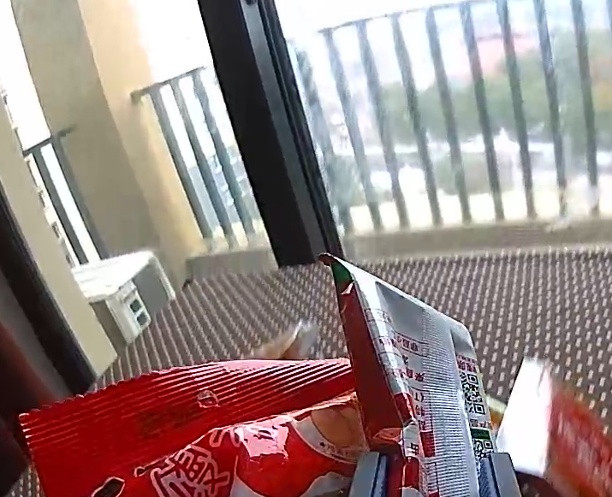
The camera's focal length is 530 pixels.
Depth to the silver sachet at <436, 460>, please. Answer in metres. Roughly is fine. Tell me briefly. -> Roughly 0.10 meters.
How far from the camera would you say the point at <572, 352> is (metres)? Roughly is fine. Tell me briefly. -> Depth: 0.34 meters.
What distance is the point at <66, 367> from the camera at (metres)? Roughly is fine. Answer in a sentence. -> That's 1.28 meters.
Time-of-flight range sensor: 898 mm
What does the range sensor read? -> 898 mm
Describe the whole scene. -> A gripper at the bottom edge holds a red and silver packet with printed text and a QR code, above a brown patterned surface. A shiny red package lies to the left and a blurry red and white item is on the right. Behind them, a dark-framed window looks onto a balcony with metal railings, a white boxy unit and blurred greenery.
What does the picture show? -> A gripper holds a red and silver packet near other red packaging, in front of a window facing a railed balcony.
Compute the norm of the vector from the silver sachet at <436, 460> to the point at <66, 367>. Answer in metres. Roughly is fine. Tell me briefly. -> Approximately 1.38 meters.
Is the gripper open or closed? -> Closed around a packet
